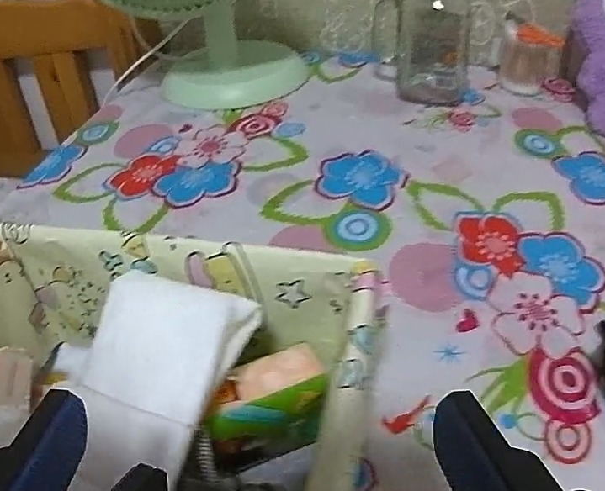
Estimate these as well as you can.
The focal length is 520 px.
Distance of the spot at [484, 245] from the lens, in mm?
357 millimetres.
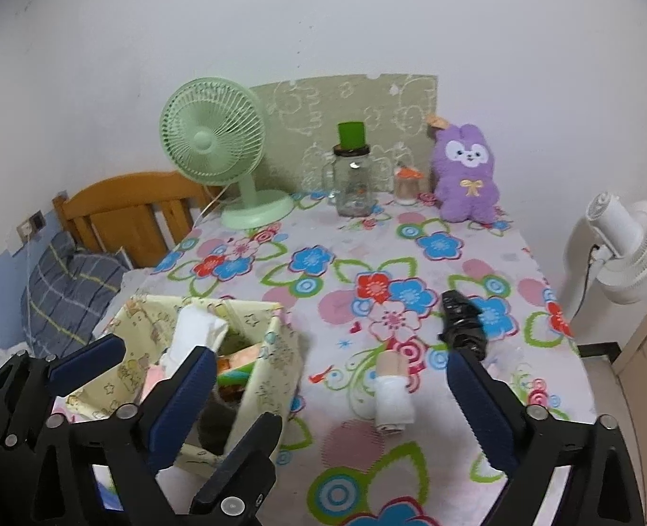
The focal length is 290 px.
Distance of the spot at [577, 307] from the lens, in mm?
573 millimetres.
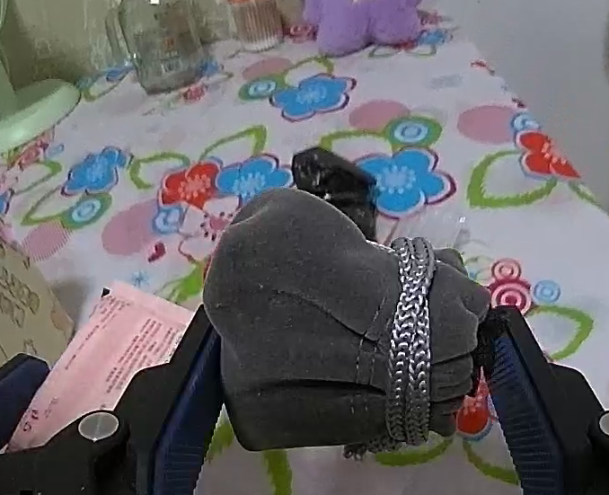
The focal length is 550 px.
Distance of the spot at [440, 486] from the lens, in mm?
222 millimetres.
